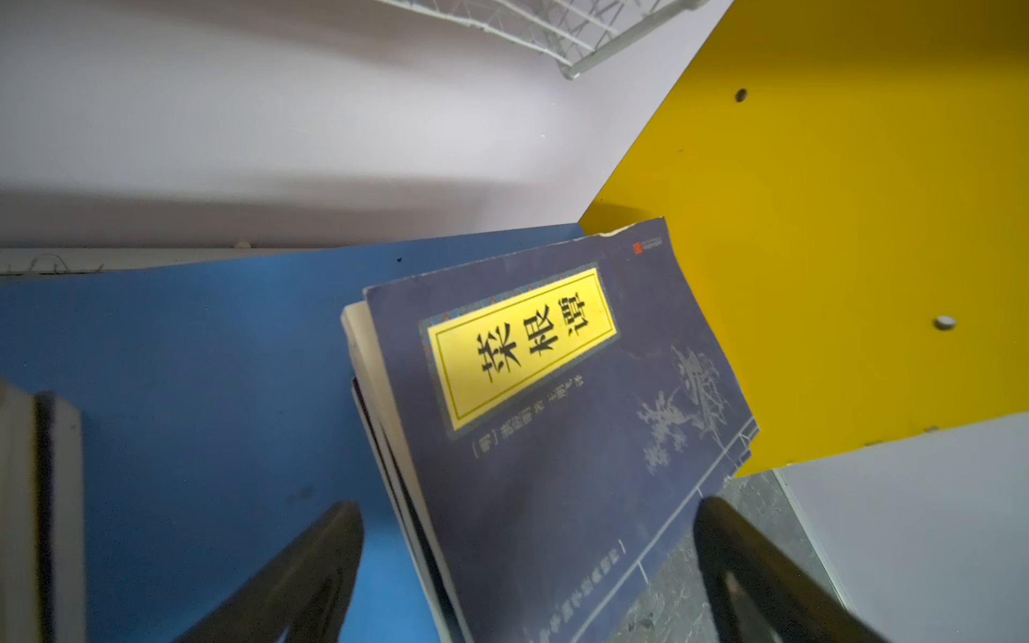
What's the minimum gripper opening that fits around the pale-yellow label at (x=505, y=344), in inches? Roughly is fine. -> About 1 in, judging by the image.
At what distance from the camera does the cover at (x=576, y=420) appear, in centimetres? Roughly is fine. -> Roughly 14 cm from the viewpoint.
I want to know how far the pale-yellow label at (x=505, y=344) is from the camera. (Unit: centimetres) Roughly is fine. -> Roughly 13 cm from the viewpoint.
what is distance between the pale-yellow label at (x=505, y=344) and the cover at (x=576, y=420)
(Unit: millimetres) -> I'd say 39 mm.
